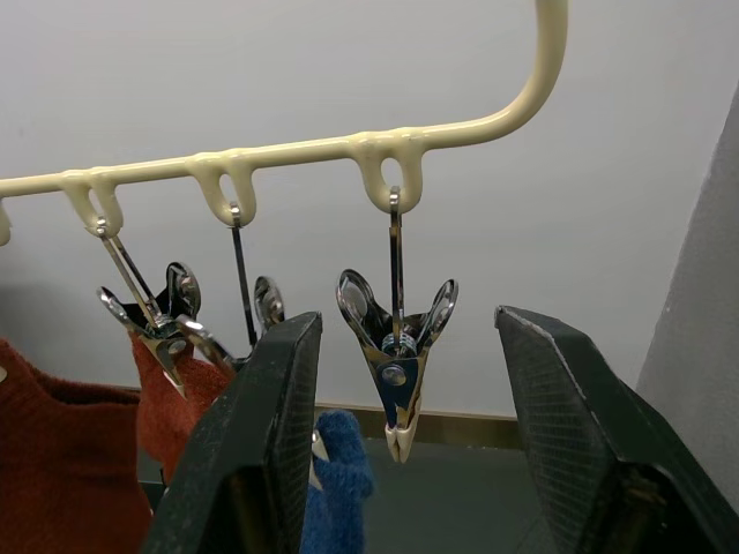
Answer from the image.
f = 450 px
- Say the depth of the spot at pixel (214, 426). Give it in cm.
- 6.7 cm
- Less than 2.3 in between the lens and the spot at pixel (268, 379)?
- no
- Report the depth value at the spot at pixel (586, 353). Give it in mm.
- 73 mm
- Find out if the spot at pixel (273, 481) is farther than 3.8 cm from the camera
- yes
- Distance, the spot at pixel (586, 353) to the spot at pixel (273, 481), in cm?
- 5.2 cm
